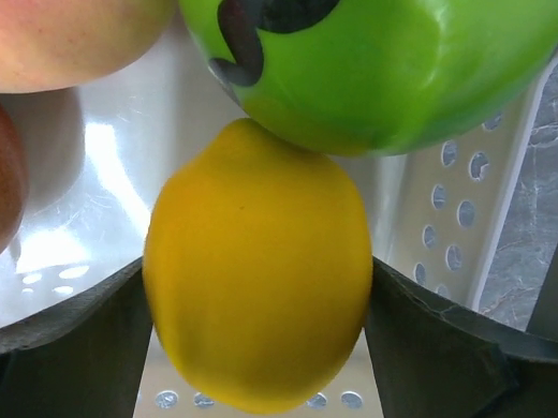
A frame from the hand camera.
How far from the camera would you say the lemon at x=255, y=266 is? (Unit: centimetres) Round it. 10 cm
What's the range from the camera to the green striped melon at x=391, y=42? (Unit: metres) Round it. 0.07 m
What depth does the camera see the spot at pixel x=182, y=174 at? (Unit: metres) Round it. 0.11 m
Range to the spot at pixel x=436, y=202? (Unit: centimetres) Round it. 14 cm
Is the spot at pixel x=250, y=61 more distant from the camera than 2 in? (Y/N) Y
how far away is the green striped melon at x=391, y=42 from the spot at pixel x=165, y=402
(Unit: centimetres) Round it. 15 cm
